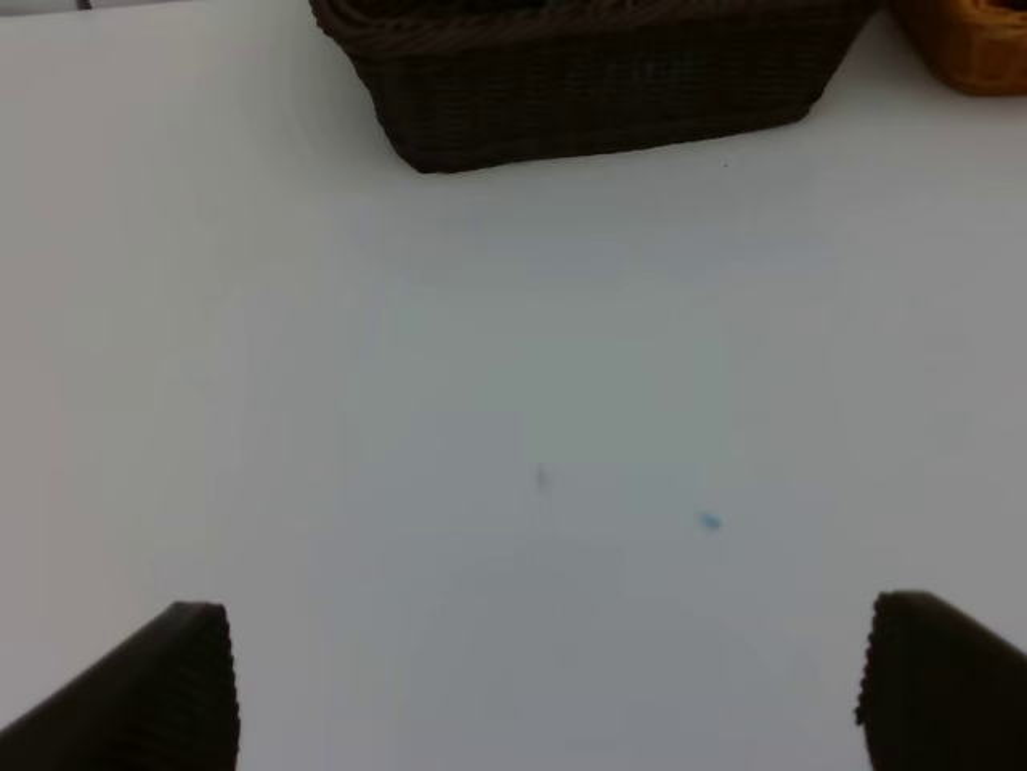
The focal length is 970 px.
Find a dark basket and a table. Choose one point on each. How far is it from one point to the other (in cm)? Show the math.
Dark basket: pixel (594, 89), depth ~ 51.1 cm
Table: pixel (705, 522), depth ~ 40.8 cm
Offset across the image ~ 21.6 cm
Depth offset = 51.1 - 40.8 = 10.3 cm
Total distance = sqrt(offset across the image**2 + depth offset**2) = sqrt(21.6**2 + 10.3**2) = 23.9 cm
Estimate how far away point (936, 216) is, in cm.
53.5
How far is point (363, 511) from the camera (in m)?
0.410
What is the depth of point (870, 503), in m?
0.415
